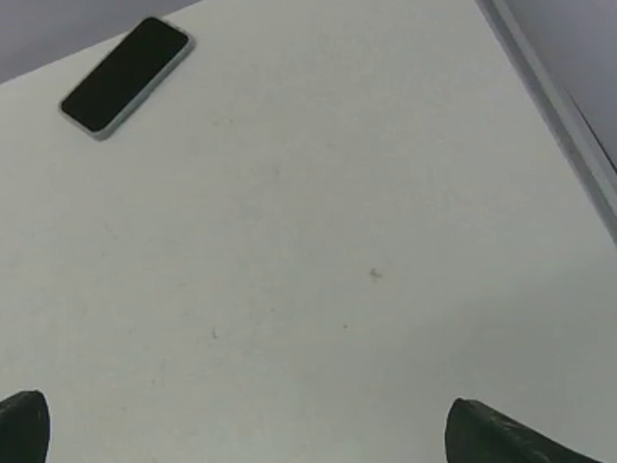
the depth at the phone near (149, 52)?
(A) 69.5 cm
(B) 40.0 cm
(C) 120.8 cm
(A)
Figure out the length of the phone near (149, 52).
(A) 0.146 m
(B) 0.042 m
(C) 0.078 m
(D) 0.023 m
(A)
